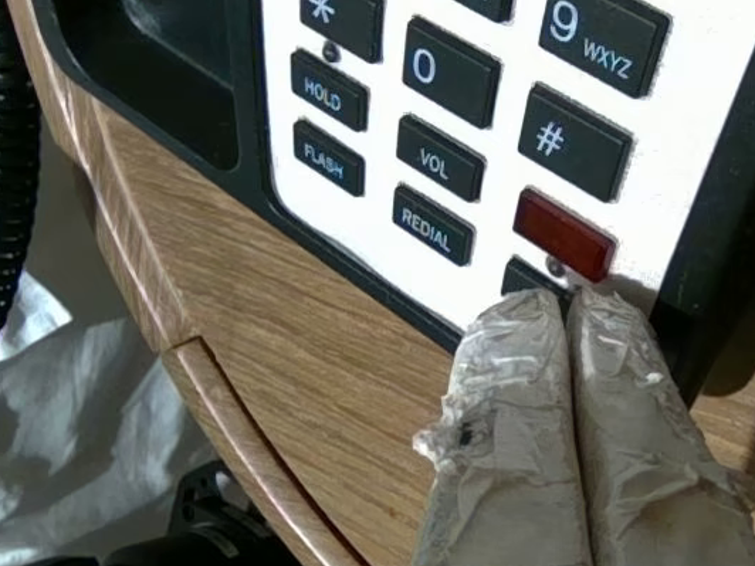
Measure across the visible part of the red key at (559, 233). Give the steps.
Real span ≈ 1.4 cm
Edges: (517, 207), (611, 265)
Apparent span = sqrt((611 - 517)^2 + (265 - 207)^2) = 110 px
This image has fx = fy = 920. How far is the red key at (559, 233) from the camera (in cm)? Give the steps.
Depth = focal length * real span / apparent span = 920 * 1.4 / 110 = 11.7 cm
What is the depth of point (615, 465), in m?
0.093
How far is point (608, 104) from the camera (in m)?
0.098
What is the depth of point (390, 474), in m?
0.224
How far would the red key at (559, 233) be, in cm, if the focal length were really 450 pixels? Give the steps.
Depth = focal length * real span / apparent span = 450 * 1.4 / 110 = 5.7 cm
